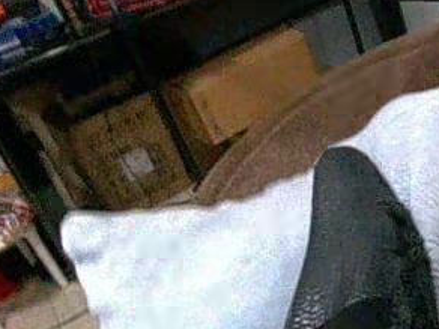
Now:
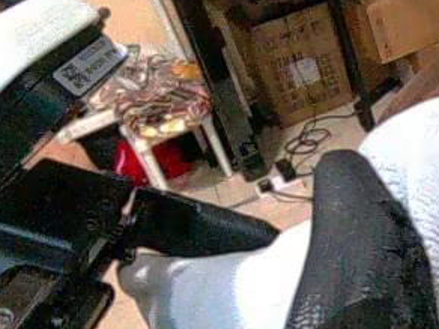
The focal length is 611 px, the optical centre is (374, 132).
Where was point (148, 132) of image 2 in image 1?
out of view
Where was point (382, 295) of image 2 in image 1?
on the gripper
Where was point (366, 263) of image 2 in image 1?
on the gripper
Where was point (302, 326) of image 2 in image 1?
on the gripper
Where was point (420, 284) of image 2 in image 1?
on the gripper
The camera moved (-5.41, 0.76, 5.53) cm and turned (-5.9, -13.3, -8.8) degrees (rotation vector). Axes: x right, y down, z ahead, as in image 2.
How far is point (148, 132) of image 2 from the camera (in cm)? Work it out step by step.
In image 1: out of view, so can't triangulate
Depth ≈ 152.9 cm
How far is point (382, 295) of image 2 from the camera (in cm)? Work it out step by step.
In image 1: it moves with the camera, so can't triangulate
Depth ≈ 6.0 cm
